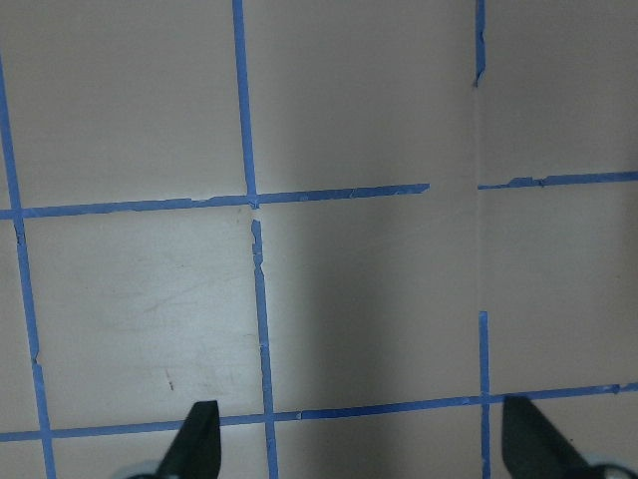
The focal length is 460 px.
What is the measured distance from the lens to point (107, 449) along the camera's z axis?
50.3cm

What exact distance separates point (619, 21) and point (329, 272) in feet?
1.317

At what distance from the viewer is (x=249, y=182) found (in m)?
0.478

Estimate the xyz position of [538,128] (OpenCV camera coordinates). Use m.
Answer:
(0.229, -0.119, 0.488)

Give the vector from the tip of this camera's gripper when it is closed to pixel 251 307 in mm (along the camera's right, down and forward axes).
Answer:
(-87, 13, 333)

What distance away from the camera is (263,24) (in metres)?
0.461

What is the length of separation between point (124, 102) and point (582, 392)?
588 mm

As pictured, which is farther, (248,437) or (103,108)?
(248,437)

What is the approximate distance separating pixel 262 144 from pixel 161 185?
0.111 m

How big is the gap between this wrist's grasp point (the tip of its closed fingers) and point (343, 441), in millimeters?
393

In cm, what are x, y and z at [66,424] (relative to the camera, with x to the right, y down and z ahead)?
(-27.6, 19.8, 49.7)

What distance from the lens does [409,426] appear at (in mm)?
518

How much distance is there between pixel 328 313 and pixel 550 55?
357 millimetres

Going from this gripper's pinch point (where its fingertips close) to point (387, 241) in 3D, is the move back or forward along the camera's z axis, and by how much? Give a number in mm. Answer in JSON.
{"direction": "forward", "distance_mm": 333}

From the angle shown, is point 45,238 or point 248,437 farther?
point 248,437

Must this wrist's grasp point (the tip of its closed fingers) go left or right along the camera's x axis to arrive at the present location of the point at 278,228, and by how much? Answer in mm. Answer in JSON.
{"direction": "left", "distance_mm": 58}

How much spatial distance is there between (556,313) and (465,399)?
5.49 inches

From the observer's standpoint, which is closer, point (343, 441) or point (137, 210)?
point (137, 210)

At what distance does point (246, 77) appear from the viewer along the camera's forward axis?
46.6 centimetres

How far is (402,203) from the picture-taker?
0.489 m

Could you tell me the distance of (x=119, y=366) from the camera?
0.493m

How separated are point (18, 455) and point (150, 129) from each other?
38.1 cm

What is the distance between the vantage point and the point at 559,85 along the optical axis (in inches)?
19.05

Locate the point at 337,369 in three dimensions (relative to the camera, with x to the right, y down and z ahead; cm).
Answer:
(1.7, 14.0, 50.6)

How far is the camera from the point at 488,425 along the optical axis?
52.3cm
